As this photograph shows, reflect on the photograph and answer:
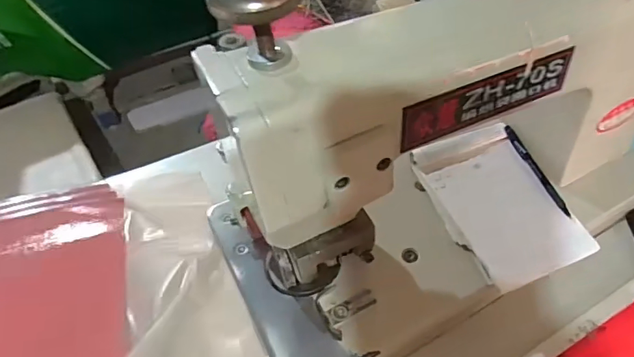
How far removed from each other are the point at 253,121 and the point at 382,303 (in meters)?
0.245

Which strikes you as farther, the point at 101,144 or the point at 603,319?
the point at 101,144

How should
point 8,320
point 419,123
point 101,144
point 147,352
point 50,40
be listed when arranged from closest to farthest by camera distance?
point 419,123 → point 147,352 → point 8,320 → point 50,40 → point 101,144

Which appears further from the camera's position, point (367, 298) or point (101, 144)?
point (101, 144)

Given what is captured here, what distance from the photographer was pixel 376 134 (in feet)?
1.066

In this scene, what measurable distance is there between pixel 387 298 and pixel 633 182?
344 millimetres

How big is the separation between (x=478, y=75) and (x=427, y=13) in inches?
2.45

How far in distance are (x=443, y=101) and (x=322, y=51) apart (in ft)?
0.301

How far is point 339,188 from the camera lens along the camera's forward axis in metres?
0.334

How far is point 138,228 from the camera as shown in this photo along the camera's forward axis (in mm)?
543

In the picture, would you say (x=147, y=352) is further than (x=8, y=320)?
No

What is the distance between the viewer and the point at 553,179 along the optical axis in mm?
516

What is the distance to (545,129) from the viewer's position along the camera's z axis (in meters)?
0.503

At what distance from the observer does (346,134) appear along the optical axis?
0.311 meters

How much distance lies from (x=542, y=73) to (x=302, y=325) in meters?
0.304

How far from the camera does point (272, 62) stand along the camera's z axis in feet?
1.009

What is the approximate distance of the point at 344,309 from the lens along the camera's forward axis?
1.489ft

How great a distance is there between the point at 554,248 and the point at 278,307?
0.946 ft

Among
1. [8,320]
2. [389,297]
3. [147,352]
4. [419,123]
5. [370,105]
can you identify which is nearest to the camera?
[370,105]

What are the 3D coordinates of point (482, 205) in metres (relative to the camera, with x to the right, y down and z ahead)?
(0.185, 0.031, 0.510)

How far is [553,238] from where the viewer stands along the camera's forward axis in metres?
0.479

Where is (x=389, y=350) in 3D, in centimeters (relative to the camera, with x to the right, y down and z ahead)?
(6.9, 15.8, 43.8)

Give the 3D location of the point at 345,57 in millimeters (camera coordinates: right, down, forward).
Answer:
(21, -82, 323)
